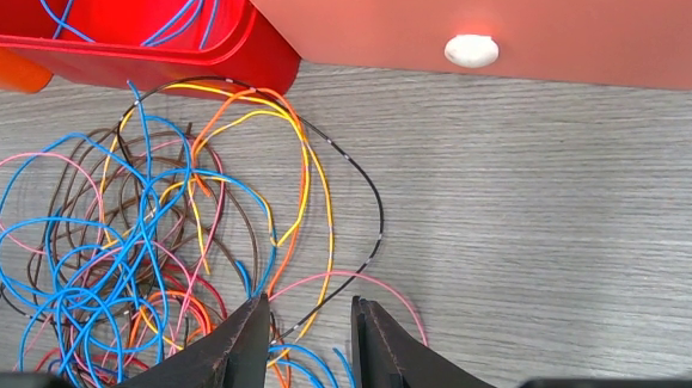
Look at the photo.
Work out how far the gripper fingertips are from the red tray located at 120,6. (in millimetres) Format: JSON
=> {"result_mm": 268}
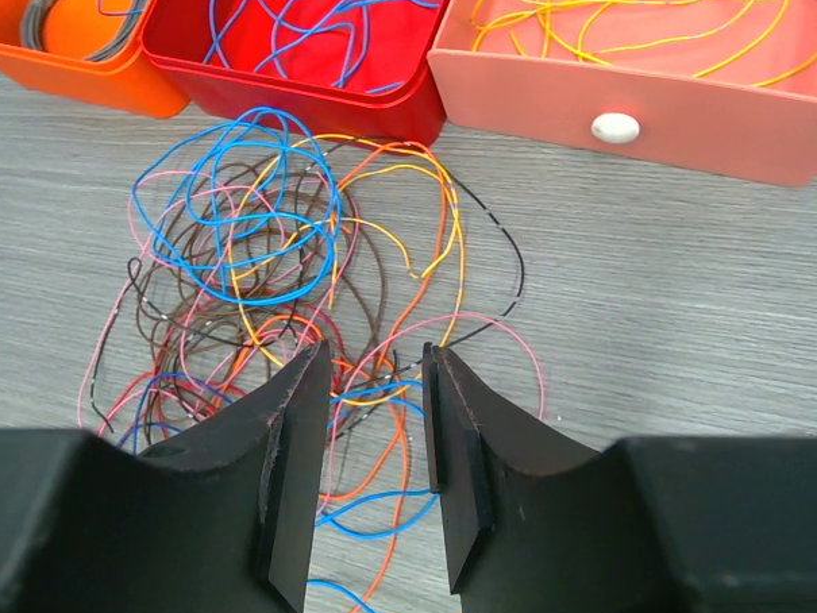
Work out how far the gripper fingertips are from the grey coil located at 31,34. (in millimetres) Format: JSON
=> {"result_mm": 442}
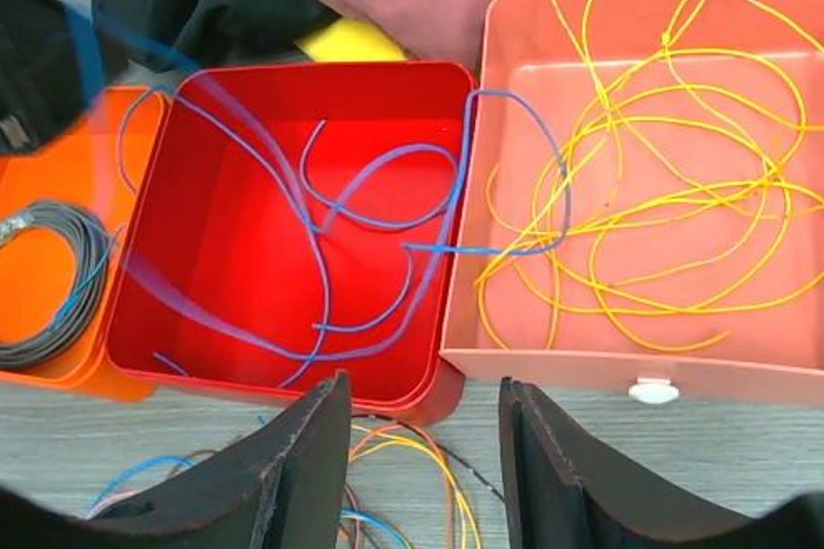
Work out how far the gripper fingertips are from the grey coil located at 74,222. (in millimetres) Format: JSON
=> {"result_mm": 388}
